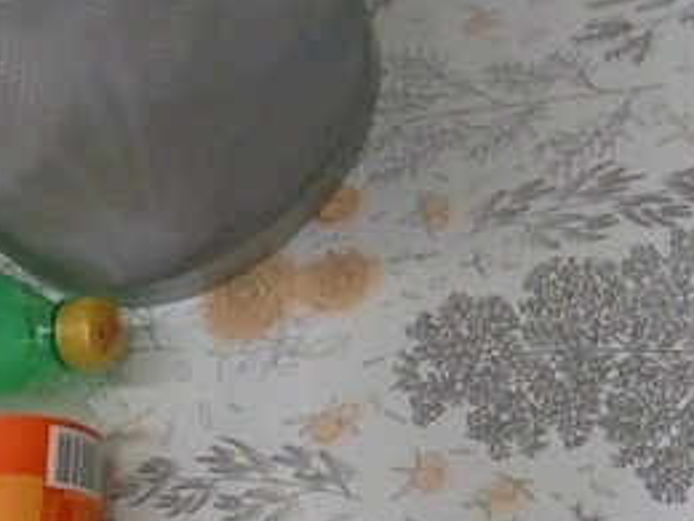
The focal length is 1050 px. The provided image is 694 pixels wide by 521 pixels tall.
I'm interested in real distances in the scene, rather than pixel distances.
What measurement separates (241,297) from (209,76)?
117 millimetres

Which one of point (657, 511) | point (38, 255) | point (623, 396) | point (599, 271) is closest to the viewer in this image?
point (657, 511)

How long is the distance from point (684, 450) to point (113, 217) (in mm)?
230

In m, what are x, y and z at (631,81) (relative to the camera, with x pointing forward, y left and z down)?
(0.453, -0.118, -0.073)

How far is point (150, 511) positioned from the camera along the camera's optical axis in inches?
16.55

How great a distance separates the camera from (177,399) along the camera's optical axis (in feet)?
1.46

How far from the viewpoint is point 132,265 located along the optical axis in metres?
0.44

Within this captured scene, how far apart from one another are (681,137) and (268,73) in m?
0.17

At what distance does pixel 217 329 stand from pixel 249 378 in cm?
3.0

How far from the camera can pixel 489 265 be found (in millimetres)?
430

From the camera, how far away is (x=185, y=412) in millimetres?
440

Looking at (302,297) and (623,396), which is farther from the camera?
(302,297)

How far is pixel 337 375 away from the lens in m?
0.43

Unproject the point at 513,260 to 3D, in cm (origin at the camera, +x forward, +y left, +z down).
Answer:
(42.7, -6.6, 0.1)

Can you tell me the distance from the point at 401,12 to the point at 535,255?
0.509 ft

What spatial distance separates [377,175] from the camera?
18.54 inches

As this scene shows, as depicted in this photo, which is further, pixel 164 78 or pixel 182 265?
pixel 182 265

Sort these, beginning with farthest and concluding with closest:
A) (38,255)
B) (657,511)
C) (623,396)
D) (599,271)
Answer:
(38,255)
(599,271)
(623,396)
(657,511)

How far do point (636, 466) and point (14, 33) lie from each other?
0.25m

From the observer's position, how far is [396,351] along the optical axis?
423 mm

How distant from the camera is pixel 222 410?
434mm

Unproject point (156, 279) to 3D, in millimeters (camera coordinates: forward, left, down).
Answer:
(456, 84, 9)

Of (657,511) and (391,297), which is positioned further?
(391,297)
